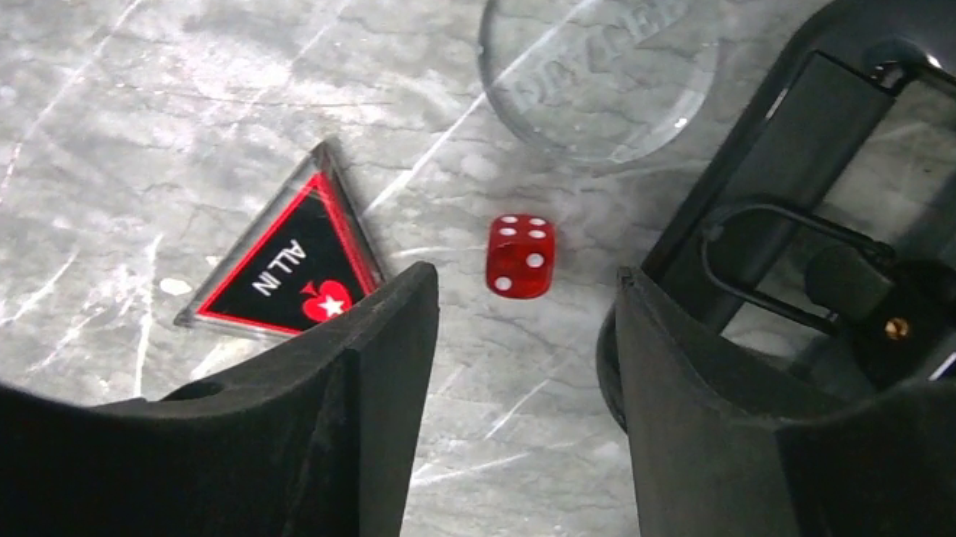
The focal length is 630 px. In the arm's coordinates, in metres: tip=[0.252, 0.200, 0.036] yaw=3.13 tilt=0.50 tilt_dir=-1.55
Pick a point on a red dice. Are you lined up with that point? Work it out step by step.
Red dice: pixel (522, 233)
Spot straight below the gripper: (528, 247)
Error right in the picture ≈ -0.002 m
Error up in the picture ≈ 0.003 m
Picture right, in the arm's axes = (cos(yaw), sin(yaw)) = (cos(3.13), sin(3.13)) = (-1.000, 0.012)
Picture up, in the arm's axes = (-sin(yaw), cos(yaw)) = (-0.012, -1.000)
Move = error right × picture right + error up × picture up = -0.002 × (-1.000, 0.012) + 0.003 × (-0.012, -1.000) = (0.002, -0.003) m
Target = tip + move = (0.252, 0.200) + (0.002, -0.003) = (0.254, 0.197) m
Distance to move = √(0.002² + (-0.003)²) = 0.004 m
Lined up (within 0.02 m)? 0.004 < 0.02, so yes
